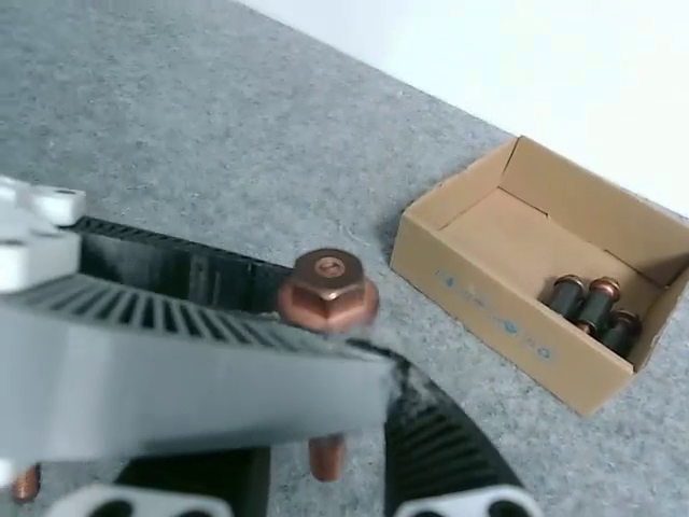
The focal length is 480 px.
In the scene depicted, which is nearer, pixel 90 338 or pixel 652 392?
pixel 90 338

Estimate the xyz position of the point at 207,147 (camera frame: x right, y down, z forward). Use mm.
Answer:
(-124, -92, 402)

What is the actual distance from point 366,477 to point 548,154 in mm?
269

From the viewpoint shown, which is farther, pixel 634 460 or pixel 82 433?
pixel 634 460

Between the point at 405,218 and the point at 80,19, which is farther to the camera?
the point at 80,19

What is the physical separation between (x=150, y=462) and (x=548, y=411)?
248 mm

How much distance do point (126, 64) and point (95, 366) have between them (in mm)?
491

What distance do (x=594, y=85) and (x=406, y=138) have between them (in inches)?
6.64

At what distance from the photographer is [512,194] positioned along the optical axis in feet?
1.34

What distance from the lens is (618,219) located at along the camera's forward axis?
35.7 cm

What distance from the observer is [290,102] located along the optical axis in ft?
1.55

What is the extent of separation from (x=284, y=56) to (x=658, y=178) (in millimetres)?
394

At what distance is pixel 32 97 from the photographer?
41.7 cm

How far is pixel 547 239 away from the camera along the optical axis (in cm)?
37.8

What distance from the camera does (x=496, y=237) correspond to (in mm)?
370

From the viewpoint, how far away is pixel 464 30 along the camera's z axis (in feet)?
1.53

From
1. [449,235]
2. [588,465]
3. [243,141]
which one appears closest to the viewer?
[588,465]

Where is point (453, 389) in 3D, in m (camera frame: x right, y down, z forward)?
(0.055, 0.074, 0.276)

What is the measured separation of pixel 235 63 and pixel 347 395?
493 millimetres

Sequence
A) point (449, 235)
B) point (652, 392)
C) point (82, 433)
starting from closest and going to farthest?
point (82, 433) < point (652, 392) < point (449, 235)

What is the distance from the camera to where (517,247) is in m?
0.37

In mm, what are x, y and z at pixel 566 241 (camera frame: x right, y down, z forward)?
(163, -13, 379)

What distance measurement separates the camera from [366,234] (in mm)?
357
